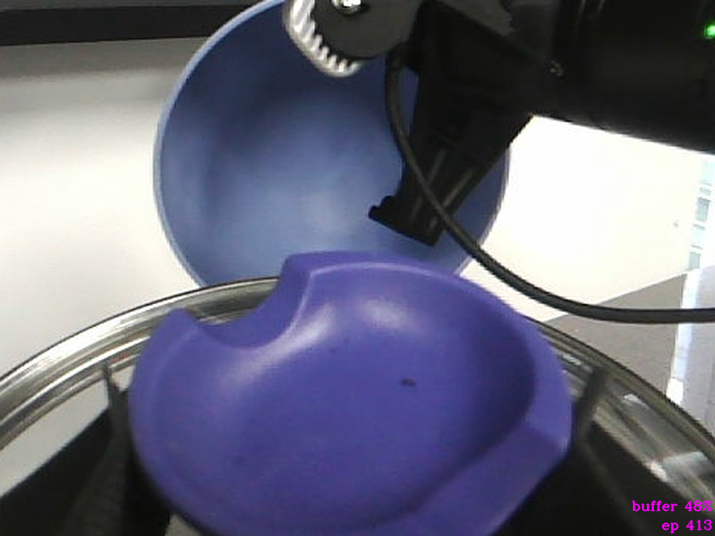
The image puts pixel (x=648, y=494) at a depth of 9.2 cm.
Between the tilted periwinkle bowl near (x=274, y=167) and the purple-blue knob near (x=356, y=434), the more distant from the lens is the tilted periwinkle bowl.
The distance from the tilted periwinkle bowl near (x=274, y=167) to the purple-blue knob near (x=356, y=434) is 24.2 cm.
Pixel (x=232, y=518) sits 8.8 cm from the camera.
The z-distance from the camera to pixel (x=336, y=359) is 11.4 cm.
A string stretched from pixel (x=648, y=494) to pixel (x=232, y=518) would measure 4.9 cm.
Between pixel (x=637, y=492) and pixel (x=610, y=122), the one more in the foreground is pixel (x=637, y=492).
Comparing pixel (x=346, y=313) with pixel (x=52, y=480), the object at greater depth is pixel (x=346, y=313).
